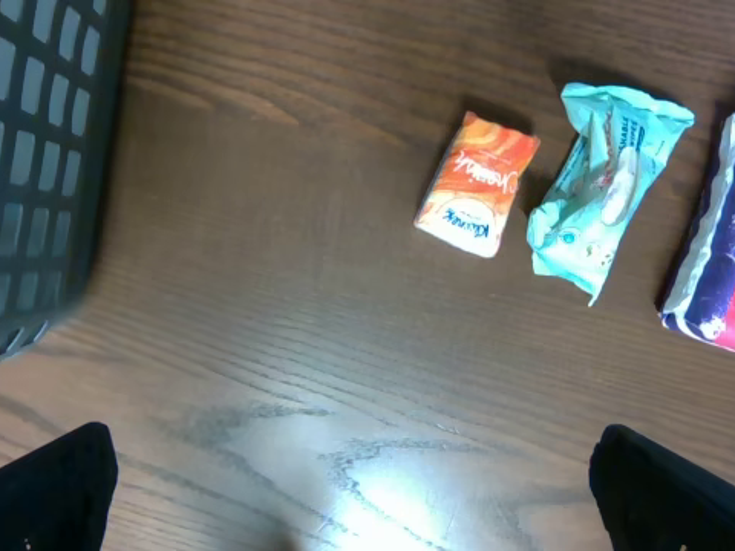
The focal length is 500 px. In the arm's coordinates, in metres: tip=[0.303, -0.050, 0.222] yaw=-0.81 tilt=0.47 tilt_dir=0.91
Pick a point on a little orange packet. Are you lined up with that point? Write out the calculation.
Little orange packet: pixel (464, 211)
Going straight down, the gripper lands at: (374, 330)
Gap right in the picture: about 0.052 m
Gap up in the picture: about 0.073 m
Picture right, in the arm's axes = (cos(yaw), sin(yaw)) = (cos(-0.81), sin(-0.81)) = (0.689, -0.724)
Picture up, in the arm's axes = (-sin(yaw), cos(yaw)) = (0.724, 0.689)
Move = gap right * picture right + gap up * picture up = 0.052 * (0.689, -0.724) + 0.073 * (0.724, 0.689) = (0.089, 0.013) m
New position = tip + move = (0.303, -0.050) + (0.089, 0.013) = (0.392, -0.037) m
Distance to move = sqrt(0.089^2 + 0.013^2) = 0.090 m
Lined up (within 0.02 m)? 0.090 >= 0.02, so no
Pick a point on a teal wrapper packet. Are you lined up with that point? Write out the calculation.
Teal wrapper packet: pixel (628, 124)
Going straight down, the gripper lands at: (374, 330)
Gap right in the picture: about 0.138 m
Gap up in the picture: about 0.121 m
Picture right, in the arm's axes = (cos(yaw), sin(yaw)) = (cos(-0.81), sin(-0.81)) = (0.689, -0.724)
Picture up, in the arm's axes = (-sin(yaw), cos(yaw)) = (0.724, 0.689)
Move = gap right * picture right + gap up * picture up = 0.138 * (0.689, -0.724) + 0.121 * (0.724, 0.689) = (0.183, -0.017) m
New position = tip + move = (0.303, -0.050) + (0.183, -0.017) = (0.486, -0.067) m
Distance to move = sqrt(0.183^2 + (-0.017)^2) = 0.184 m
Lined up (within 0.02 m)? 0.184 >= 0.02, so no
